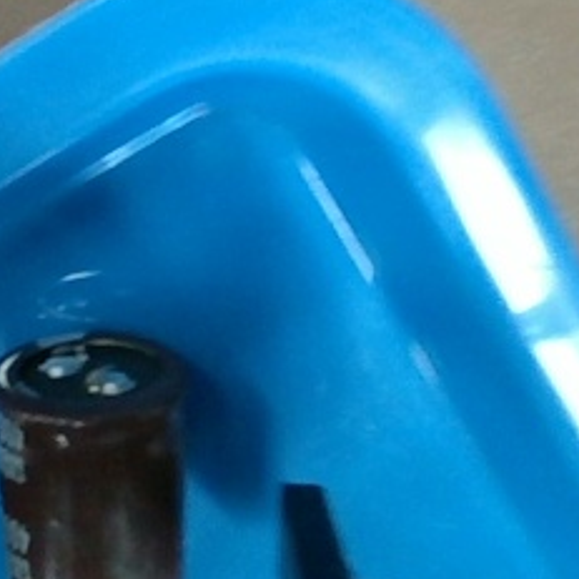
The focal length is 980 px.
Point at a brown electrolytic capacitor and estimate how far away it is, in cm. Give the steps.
Location: (88, 555)
Edges: (8, 552), (181, 552)
Size in the image = 181 - 8 = 173 px
Actual size ≈ 2.5 cm
Depth = focal length · actual size / size in the image = 980 · 2.5 / 173 = 14.2 cm
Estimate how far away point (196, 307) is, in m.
0.16
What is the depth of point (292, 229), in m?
0.15
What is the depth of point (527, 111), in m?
0.15
